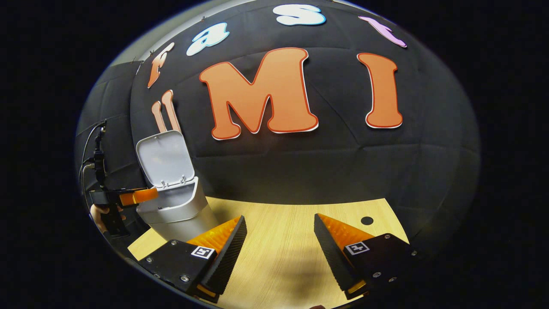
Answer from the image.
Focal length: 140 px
Q1. Compare the depth of the table at (282, 240) and pixel (320, 65); which is closer to the camera?
A1. pixel (320, 65)

Q2. How far is pixel (335, 171) from where the picture was taken? A rough figure will do. Write numbers in words.
A2. forty-five centimetres

Q3. Range to the bin at (178, 210)? A rough figure will do. Write numbers in words.
A3. twenty-five centimetres

Q4. Where along the depth axis is pixel (205, 80), counting from the camera? A rough figure will do. Write numbers in words.
A4. thirty-six centimetres

Q5. From the camera's viewpoint, is pixel (281, 199) closer in than pixel (257, 57)? (yes/no)
A5. no

Q6. How far is the table at (282, 240) located from the bin at (178, 210)? A rough figure will do. Write numbers in words.
A6. thirty-six centimetres

Q7. Estimate the distance between the camera and pixel (385, 166). A rough figure will do. Write numbers in words.
A7. thirty-nine centimetres

Q8. What's the distance from my viewpoint to pixel (187, 160)? A rough figure will do. Write numbers in words.
A8. thirty-nine centimetres

